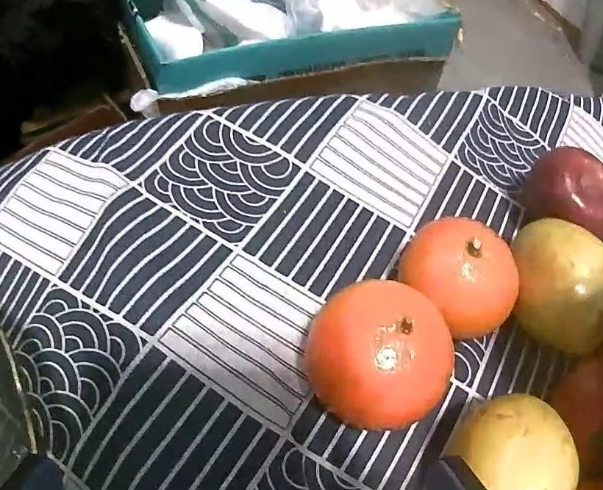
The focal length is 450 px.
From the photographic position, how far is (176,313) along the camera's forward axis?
20.7 cm

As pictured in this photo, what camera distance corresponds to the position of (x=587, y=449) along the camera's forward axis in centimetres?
16.9

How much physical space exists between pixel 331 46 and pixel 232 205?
25.3 cm

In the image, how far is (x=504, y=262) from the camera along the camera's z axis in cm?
20.9

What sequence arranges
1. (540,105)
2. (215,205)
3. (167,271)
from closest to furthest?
(167,271) → (215,205) → (540,105)

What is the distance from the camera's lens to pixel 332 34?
0.41 meters

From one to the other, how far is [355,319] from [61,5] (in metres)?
0.49

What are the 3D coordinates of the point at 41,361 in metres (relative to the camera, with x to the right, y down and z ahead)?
(-0.128, 0.054, 0.190)

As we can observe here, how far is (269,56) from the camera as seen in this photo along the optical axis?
0.41 m

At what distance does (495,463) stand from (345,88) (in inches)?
16.42

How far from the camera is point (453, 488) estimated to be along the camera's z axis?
0.298 ft

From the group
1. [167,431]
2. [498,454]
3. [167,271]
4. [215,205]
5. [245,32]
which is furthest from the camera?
[245,32]

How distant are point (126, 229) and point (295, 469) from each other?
0.15 m

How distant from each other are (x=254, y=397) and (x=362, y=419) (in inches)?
2.06

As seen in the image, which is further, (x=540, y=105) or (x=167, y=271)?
(x=540, y=105)

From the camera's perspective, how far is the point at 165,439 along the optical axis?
173 millimetres

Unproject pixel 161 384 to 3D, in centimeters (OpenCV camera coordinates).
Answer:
(-6.2, 6.1, 18.5)

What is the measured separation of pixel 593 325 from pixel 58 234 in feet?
0.96

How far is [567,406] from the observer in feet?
0.62

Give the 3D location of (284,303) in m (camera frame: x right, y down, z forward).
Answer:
(-0.009, 0.030, 0.231)

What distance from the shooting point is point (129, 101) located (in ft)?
2.04

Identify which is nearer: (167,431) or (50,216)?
(167,431)

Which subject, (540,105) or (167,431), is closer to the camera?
(167,431)
